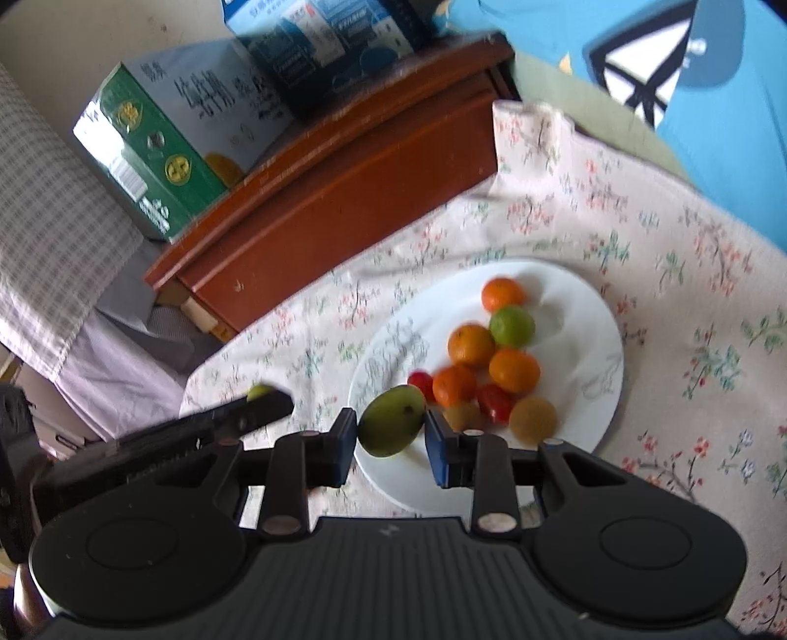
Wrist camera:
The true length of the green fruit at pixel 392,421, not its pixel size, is 3.2 centimetres.
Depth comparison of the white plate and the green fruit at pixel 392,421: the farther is the white plate.
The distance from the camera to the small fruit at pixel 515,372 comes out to 20.9 centimetres.
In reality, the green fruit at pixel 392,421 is 2.2 centimetres wide.
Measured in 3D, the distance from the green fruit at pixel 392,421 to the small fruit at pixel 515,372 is 10.2 centimetres.
